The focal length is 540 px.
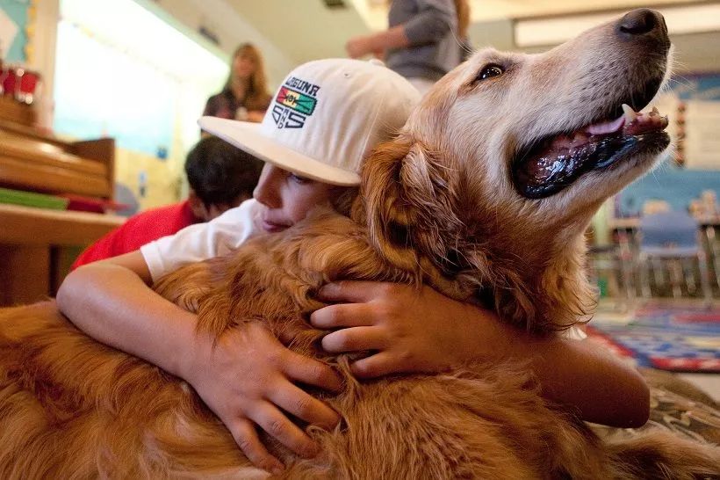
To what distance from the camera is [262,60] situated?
375cm

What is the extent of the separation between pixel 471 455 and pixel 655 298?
789 centimetres

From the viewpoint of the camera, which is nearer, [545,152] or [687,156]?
[545,152]

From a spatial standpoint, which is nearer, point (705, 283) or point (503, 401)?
point (503, 401)

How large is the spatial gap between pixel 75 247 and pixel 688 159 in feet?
27.2

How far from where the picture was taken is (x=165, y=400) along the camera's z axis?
0.75m

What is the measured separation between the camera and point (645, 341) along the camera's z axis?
3277 millimetres

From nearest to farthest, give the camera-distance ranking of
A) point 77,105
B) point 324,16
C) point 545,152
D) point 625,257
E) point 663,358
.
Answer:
point 545,152, point 663,358, point 77,105, point 324,16, point 625,257

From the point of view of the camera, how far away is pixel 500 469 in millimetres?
630

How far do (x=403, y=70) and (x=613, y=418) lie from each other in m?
1.61

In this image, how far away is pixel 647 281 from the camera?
743cm

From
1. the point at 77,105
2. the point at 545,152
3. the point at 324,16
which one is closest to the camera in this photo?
the point at 545,152

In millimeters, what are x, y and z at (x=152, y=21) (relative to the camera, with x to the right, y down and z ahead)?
(-1613, -1695, 4203)

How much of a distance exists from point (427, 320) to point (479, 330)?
0.09 m

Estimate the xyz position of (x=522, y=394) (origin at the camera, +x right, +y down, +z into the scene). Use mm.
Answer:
(218, 208, 729)

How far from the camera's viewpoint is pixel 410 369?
0.72 metres

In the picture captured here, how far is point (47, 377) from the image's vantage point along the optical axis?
77 centimetres

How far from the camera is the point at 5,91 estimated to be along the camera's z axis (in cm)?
241

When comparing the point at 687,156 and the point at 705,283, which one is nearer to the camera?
the point at 705,283

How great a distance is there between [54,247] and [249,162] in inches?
34.8

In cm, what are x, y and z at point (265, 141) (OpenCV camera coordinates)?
(-17, -18, 100)

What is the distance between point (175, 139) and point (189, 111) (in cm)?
41

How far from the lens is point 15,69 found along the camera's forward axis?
2.49m
